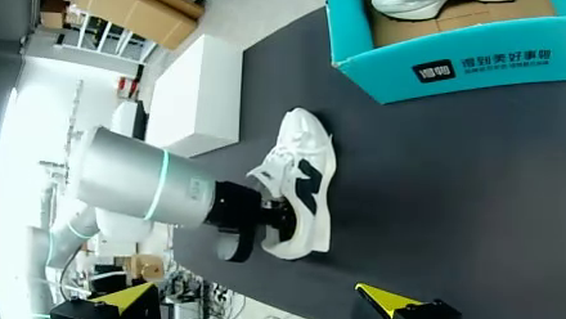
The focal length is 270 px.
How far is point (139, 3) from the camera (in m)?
2.492
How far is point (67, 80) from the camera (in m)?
3.743
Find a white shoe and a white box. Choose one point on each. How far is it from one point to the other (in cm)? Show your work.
White shoe: pixel (297, 171), depth: about 47.0 cm
White box: pixel (197, 94), depth: about 64.4 cm
Offset in the image plane: about 30.6 cm
Depth offset = 64.4 - 47.0 = 17.4 cm
Total distance = sqrt(offset in the image plane^2 + depth offset^2) = sqrt(30.6^2 + 17.4^2) = 35.2 cm
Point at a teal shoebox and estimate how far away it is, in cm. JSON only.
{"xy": [459, 36], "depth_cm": 20.1}
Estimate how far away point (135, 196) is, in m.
0.305
